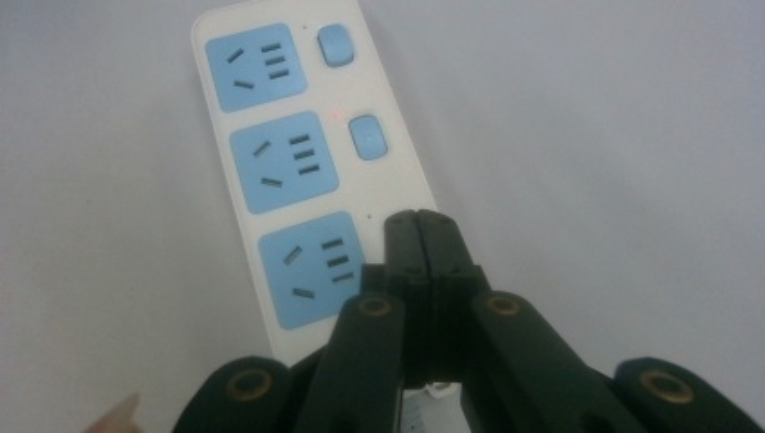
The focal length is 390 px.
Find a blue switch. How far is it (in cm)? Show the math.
Location: (336, 42)
Edges: (321, 49), (351, 41)
Apparent span = sqrt((351 - 321)**2 + (49 - 41)**2) = 31 px
Physical span ~ 1.3 cm
Distance from the camera = focal length * physical span / apparent span = 390 * 1.3 / 31 = 16.4 cm
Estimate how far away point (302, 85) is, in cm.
15.5
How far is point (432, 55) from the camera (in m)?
0.20
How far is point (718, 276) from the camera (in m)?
0.18
